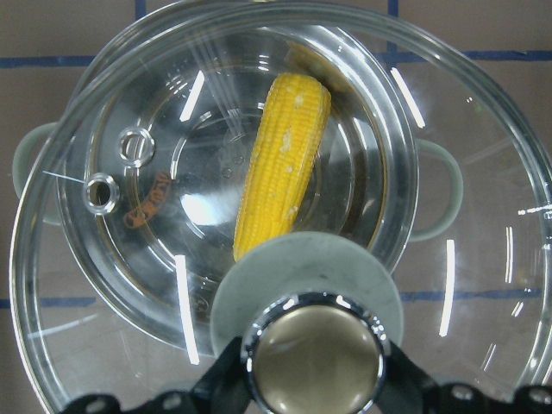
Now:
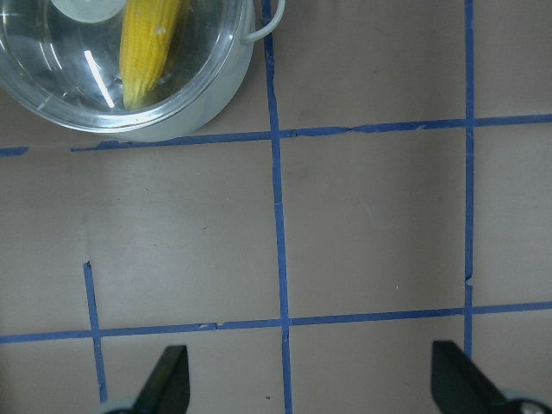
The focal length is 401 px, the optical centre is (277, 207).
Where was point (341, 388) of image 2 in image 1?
out of view
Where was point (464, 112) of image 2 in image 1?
out of view
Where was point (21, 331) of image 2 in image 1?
out of view
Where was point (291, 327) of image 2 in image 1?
out of view
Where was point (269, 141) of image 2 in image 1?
hidden
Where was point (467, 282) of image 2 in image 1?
out of view
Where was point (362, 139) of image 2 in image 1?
[489, 304]
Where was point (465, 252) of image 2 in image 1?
out of view
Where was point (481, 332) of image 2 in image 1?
out of view
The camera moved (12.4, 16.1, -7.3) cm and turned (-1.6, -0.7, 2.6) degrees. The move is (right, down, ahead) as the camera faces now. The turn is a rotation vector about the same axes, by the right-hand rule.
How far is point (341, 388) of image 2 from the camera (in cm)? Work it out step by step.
Match in image 1: out of view, so can't triangulate
Estimated depth ~ 52.6 cm
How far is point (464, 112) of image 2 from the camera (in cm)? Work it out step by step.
Match in image 1: out of view, so can't triangulate
Estimated depth ~ 48.2 cm
